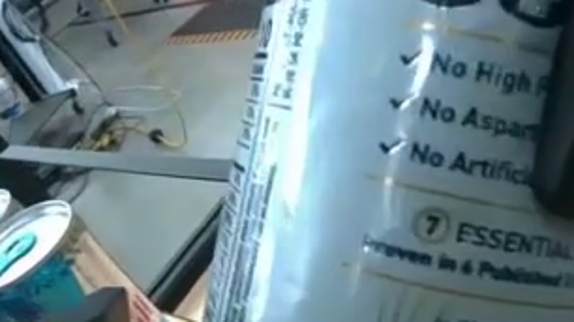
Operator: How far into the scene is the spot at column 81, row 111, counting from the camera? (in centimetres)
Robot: 336.2cm.
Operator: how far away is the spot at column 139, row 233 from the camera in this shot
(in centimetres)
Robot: The camera is 220.2cm from the spot at column 139, row 233.
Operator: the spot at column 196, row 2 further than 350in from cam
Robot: No.
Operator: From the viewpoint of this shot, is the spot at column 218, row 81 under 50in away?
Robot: No.
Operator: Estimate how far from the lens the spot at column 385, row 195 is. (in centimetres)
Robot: The camera is 6.9cm from the spot at column 385, row 195.
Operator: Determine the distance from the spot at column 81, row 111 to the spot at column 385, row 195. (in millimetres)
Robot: Roughly 3495mm.
